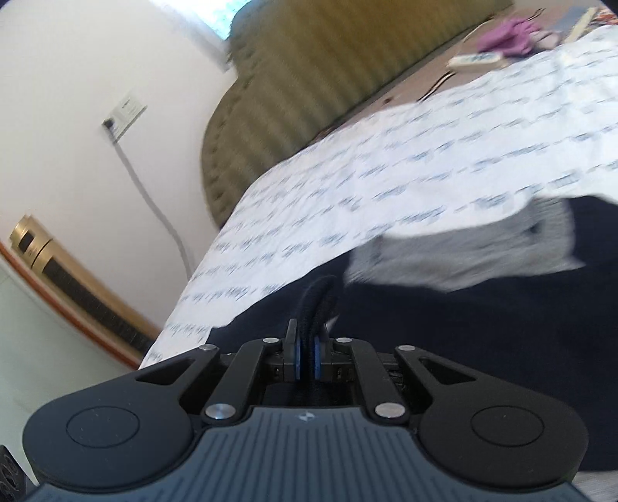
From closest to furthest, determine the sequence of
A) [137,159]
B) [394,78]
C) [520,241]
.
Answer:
[520,241]
[137,159]
[394,78]

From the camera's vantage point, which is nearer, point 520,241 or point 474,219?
point 520,241

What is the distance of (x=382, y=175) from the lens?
38.0 centimetres

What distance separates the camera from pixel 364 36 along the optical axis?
0.808m

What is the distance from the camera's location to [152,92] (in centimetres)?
73.4

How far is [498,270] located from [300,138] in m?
0.839

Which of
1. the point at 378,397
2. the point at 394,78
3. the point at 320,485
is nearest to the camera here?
the point at 320,485

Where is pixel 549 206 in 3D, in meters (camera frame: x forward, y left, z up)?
(0.167, -0.195, 0.041)

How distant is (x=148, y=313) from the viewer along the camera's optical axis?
36.01 inches

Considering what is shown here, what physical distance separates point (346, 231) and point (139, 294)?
33.64 inches

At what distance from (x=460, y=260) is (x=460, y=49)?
3.571ft

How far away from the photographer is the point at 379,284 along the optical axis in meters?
0.228

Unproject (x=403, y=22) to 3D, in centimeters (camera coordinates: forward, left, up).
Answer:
(81.6, -39.0, 94.4)

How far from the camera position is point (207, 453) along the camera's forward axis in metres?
0.042

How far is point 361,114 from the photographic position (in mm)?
874

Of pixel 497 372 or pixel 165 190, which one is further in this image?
pixel 165 190

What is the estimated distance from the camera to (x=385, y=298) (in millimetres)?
210

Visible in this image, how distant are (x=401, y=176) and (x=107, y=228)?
91.5 centimetres

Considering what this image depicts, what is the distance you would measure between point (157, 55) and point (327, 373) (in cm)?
106.5

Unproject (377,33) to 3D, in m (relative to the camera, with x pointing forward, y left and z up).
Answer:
(0.813, -0.265, 0.838)

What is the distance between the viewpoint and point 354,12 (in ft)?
2.489

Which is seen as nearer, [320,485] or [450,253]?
[320,485]

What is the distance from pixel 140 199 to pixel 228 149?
1.098ft
